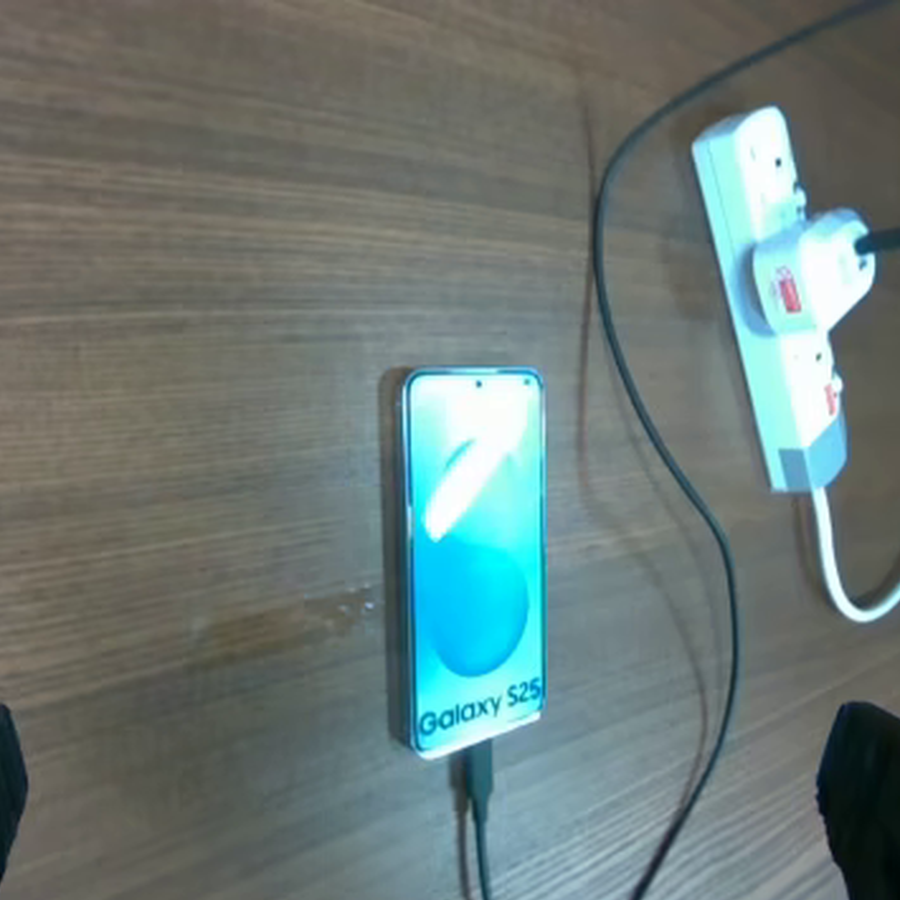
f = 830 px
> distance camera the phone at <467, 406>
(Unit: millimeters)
316 millimeters
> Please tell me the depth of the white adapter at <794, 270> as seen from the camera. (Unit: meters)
0.388 meters
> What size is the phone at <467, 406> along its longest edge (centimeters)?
14.7 centimeters
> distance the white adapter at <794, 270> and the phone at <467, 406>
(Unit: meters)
0.188 meters
